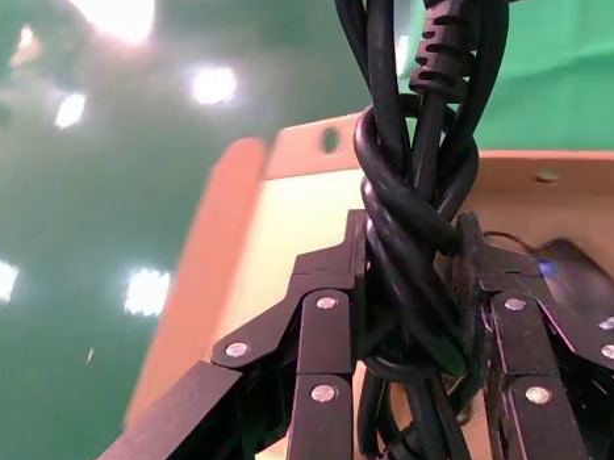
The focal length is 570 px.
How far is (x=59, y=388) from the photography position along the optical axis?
22.68 inches

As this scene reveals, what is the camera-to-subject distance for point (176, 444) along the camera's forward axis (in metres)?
0.088

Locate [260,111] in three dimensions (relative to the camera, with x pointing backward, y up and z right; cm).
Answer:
(-59.1, 12.1, -4.4)

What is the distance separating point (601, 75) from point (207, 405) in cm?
43.8

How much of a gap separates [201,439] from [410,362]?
0.070 metres

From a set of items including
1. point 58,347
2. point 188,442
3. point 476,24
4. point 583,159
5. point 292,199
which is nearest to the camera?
point 188,442

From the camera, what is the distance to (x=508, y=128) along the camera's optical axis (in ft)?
1.464

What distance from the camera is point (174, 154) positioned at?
0.628 meters

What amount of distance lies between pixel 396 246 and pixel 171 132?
543 millimetres

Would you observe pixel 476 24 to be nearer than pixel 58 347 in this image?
Yes

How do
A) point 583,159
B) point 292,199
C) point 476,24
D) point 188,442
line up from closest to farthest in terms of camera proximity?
point 188,442 → point 476,24 → point 583,159 → point 292,199

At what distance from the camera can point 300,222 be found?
19.47 inches

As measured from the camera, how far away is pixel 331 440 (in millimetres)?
86

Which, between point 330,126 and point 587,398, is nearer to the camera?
point 587,398

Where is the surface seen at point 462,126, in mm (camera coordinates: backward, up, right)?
(-144, 27, 40)

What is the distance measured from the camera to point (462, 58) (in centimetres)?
13.8

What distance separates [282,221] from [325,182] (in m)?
0.052

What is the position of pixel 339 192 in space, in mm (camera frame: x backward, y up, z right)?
(-482, 31, 29)

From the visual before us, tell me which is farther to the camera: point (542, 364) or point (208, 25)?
point (208, 25)

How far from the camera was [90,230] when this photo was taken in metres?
0.645

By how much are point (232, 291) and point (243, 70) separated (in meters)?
0.256

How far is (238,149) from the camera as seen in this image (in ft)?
1.873

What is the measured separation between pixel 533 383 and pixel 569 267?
0.306m
